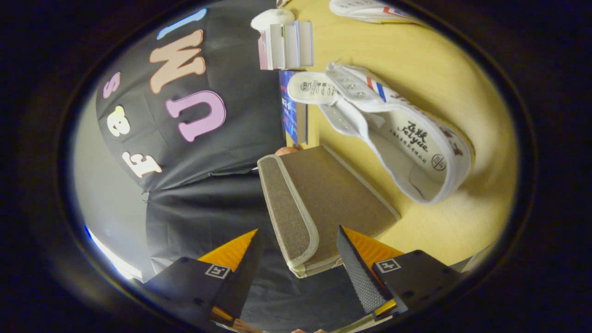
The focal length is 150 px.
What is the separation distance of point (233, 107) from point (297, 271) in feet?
2.735

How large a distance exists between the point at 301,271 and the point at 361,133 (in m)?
0.191

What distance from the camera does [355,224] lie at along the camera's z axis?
0.617 feet

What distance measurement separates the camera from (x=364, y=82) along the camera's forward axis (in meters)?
0.109

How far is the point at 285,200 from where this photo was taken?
22.6cm

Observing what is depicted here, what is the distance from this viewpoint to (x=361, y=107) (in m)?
0.112

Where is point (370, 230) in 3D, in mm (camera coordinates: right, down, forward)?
(96, 90, 177)

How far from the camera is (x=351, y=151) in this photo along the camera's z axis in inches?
10.87

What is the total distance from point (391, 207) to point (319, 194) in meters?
0.119

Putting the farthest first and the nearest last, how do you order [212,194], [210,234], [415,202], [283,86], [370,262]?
[212,194] > [210,234] > [283,86] > [415,202] > [370,262]

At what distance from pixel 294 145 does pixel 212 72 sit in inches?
23.66

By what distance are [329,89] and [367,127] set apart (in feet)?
0.278

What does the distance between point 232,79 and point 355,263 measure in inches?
33.64

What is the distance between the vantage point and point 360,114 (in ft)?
0.402

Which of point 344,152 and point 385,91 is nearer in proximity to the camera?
point 385,91

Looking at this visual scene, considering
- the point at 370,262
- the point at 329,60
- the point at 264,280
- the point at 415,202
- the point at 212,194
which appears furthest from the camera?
the point at 212,194

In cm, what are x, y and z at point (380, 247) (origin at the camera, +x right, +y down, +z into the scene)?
(6.1, 6.5, 8.9)

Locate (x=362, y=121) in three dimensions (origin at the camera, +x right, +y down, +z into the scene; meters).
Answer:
(0.056, -0.052, 0.121)

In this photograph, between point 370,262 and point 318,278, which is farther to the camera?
point 318,278

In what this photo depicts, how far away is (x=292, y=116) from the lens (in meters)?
0.448

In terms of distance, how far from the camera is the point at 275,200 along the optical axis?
0.225 m

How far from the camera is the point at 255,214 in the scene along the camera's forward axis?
2.564 ft

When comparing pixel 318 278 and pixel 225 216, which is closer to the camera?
pixel 318 278
